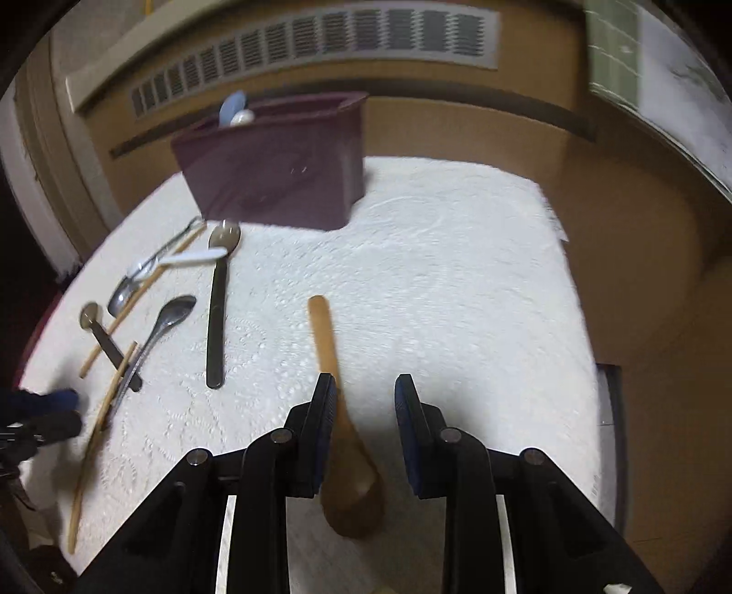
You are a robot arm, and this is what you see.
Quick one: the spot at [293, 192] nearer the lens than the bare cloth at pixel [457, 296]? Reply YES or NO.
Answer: NO
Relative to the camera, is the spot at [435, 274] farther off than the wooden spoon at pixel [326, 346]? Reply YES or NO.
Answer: YES
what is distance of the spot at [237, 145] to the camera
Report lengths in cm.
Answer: 18.1 centimetres
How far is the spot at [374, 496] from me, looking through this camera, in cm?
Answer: 10.9 centimetres
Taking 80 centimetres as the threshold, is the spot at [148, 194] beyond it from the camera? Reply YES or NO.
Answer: NO
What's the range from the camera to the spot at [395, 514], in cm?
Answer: 10.6 centimetres
